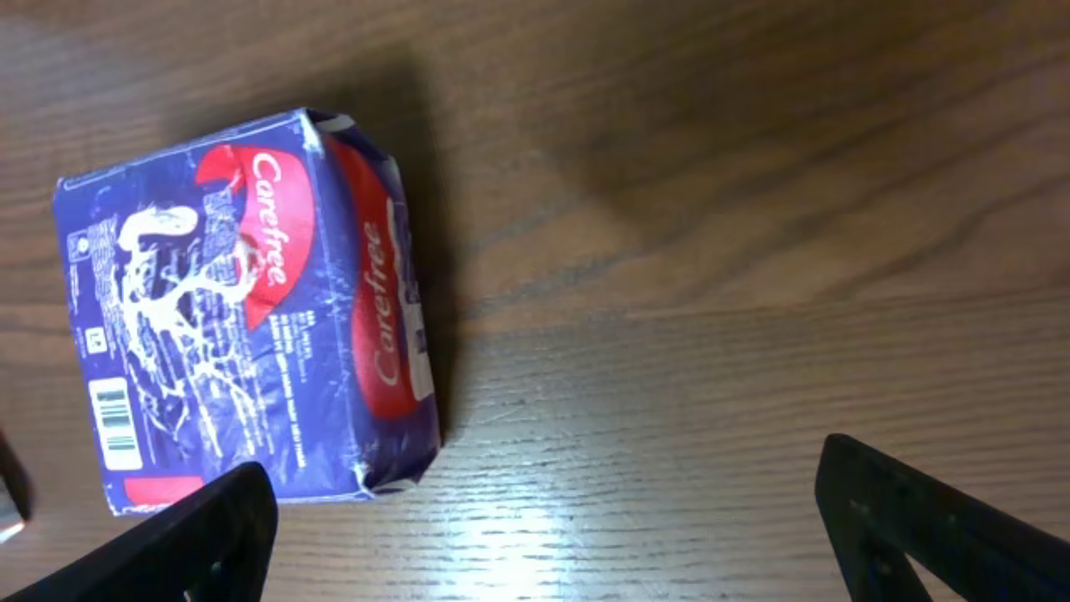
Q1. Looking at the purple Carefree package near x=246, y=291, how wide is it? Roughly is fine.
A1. 5 inches.

